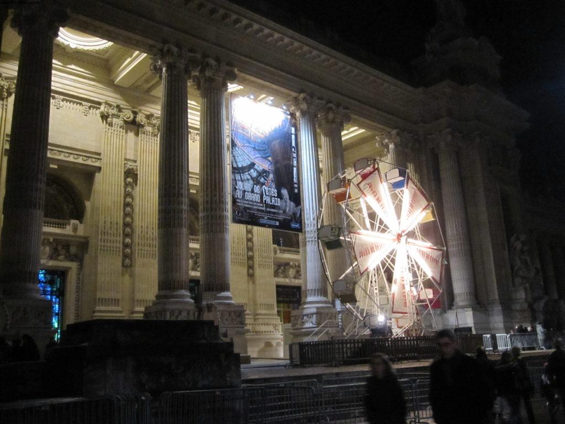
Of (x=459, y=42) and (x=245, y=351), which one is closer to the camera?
(x=245, y=351)

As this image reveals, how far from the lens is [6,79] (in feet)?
70.5

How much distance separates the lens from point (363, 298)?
2612 cm

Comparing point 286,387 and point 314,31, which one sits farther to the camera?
point 314,31

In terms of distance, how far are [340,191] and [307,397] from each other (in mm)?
12584

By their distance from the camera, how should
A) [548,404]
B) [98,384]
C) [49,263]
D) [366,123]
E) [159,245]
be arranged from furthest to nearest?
[366,123] → [49,263] → [159,245] → [548,404] → [98,384]

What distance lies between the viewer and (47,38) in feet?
55.4

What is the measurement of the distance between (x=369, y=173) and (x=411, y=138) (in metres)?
7.92

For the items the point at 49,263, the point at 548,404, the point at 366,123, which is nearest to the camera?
the point at 548,404

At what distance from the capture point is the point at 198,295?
1820cm

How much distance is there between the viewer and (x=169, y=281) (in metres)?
17.9

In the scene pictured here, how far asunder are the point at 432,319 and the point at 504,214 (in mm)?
8330

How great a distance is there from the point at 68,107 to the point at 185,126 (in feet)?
22.4

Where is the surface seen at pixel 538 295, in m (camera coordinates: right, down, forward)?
(13.59, 4.43, 29.42)

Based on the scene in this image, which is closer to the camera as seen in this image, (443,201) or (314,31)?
(314,31)

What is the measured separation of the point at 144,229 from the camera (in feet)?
77.5

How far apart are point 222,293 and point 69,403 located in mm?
12532

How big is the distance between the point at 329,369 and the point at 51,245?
42.4 feet

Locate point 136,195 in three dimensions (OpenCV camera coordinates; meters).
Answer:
(-6.28, -0.70, 23.89)

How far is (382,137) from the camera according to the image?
28.3 metres

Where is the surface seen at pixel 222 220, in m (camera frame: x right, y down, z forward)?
(-2.11, 0.30, 19.38)

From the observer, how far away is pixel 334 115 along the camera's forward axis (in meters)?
24.8

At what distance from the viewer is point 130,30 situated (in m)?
18.9
